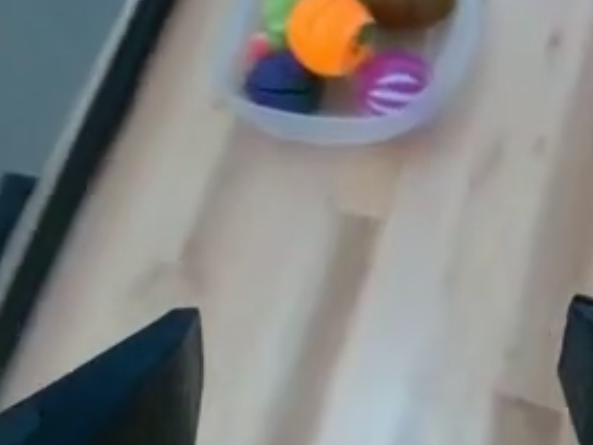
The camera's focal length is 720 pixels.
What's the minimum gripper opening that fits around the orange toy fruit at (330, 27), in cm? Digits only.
5.5
